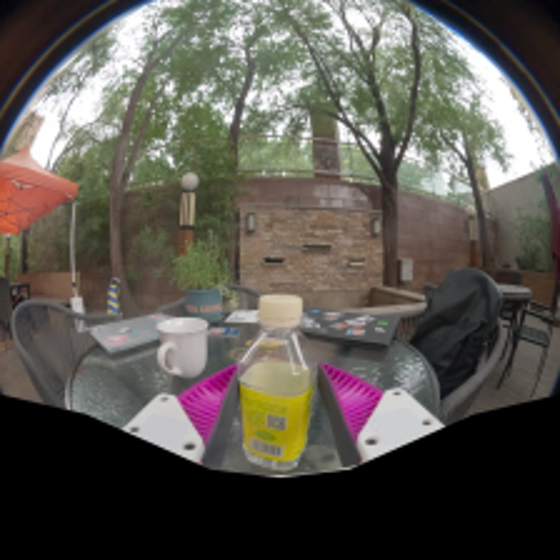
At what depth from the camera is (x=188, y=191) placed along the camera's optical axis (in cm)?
239.9

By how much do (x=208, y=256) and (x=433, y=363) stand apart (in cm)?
75.7

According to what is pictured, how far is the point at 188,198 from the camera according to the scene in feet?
7.901

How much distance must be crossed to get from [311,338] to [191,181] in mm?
2587

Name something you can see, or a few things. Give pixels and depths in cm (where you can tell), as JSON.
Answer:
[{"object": "brick building", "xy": [311, 241]}, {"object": "white ceramic mug", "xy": [183, 346], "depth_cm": 30.8}, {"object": "red-orange canopy", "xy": [31, 191]}, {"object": "round glass-topped table", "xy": [113, 381]}, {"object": "pale cap", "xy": [281, 311]}, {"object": "grey metal mesh chair", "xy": [46, 343]}]

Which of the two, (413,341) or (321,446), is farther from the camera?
(413,341)

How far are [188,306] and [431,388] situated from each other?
702 millimetres

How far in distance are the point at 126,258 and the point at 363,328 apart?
3639mm

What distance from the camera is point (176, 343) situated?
0.989 feet

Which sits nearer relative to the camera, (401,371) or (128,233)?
(401,371)

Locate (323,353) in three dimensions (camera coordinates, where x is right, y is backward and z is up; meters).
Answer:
(0.091, -0.443, -0.161)

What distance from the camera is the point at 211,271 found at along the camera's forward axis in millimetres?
675

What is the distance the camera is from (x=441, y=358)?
42.8 centimetres

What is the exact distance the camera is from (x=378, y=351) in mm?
439

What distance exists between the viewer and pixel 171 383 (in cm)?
29.7

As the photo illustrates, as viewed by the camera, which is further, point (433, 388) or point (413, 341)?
point (413, 341)

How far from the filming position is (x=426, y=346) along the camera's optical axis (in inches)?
20.40

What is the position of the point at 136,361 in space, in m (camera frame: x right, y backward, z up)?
(-0.298, -0.350, -0.170)
